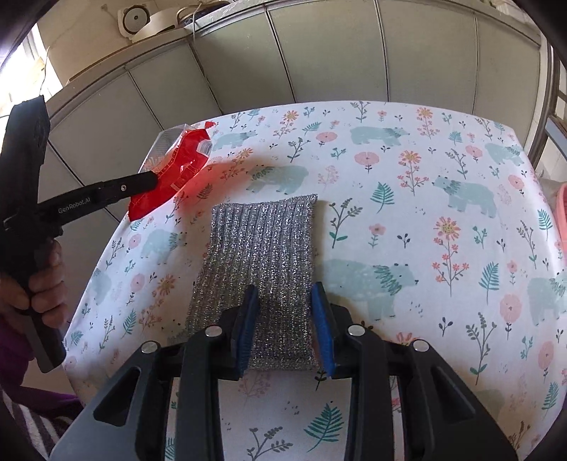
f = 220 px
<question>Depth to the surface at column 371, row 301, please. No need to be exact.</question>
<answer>roughly 0.12 meters</answer>
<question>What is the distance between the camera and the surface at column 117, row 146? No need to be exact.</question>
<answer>roughly 0.49 meters</answer>
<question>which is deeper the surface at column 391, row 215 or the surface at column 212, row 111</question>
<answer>the surface at column 212, row 111</answer>
